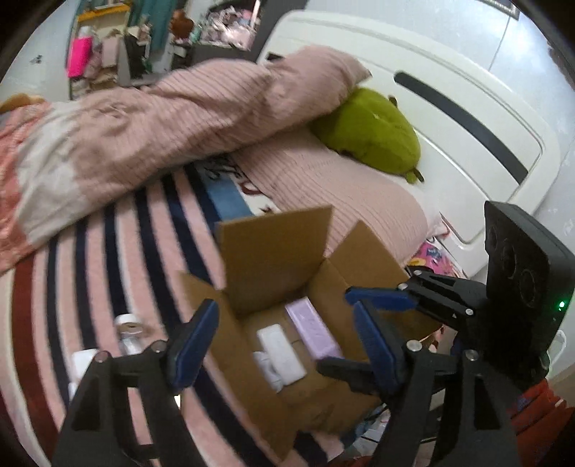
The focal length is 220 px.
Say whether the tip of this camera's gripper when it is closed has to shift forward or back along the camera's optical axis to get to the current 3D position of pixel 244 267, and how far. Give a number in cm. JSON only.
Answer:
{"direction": "forward", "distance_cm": 7.8}

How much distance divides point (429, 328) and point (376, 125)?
0.502 meters

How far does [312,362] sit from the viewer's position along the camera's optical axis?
0.907 ft

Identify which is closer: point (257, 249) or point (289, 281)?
point (257, 249)

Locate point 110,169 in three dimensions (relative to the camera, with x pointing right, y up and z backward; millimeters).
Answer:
(-305, 128, -277)

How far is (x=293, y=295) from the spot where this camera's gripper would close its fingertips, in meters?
0.198

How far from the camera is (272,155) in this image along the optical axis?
484mm

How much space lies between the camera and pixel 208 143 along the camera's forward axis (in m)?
0.413

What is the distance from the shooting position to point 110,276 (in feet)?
0.850

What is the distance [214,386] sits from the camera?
0.224 metres

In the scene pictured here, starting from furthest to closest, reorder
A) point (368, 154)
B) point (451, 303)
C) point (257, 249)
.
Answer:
1. point (368, 154)
2. point (257, 249)
3. point (451, 303)

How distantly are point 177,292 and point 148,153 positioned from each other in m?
0.242

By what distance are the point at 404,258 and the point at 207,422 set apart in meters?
0.435

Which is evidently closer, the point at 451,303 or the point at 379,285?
the point at 451,303

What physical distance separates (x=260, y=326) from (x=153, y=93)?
0.487 m

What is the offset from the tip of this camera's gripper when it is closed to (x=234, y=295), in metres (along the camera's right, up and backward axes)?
(-0.055, -0.021, -0.097)

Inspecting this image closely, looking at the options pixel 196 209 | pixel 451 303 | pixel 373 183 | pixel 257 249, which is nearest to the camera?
pixel 451 303

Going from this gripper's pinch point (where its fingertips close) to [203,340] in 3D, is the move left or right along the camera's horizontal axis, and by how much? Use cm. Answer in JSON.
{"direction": "left", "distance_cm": 3.8}

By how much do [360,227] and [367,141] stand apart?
0.384m

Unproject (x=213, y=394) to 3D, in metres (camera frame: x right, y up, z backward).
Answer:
(-0.090, -0.188, -0.216)

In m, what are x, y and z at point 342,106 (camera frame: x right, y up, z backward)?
(0.151, 0.367, -0.496)

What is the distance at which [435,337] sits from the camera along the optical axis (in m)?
0.355

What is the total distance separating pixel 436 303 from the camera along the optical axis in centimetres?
13.7

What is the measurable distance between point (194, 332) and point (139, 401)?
0.750 feet

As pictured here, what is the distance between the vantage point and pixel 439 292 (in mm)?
153

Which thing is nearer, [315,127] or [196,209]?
[196,209]

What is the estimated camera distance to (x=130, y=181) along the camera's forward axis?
31.6 centimetres
